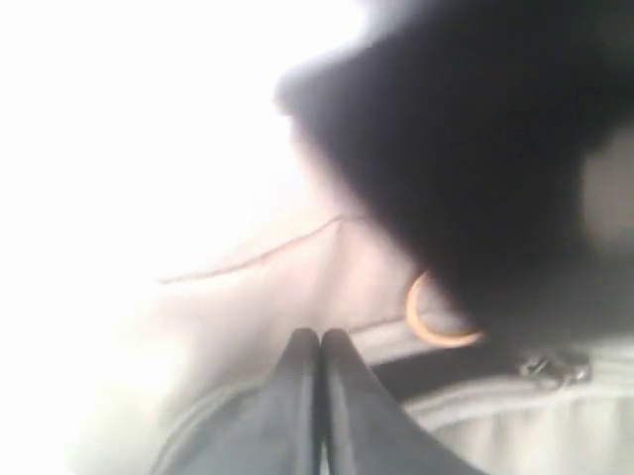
more remote of pixel <99, 169> and pixel <71, 455>:
Pixel <99, 169>.
pixel <64, 244> depth (from camera):
29.0 cm.
pixel <89, 425> camera range:
24.1 cm.
pixel <48, 129> z-depth:
32.8 cm.
measured depth of pixel <88, 256>:
28.5 cm.
pixel <55, 170> observed depth:
31.4 cm.
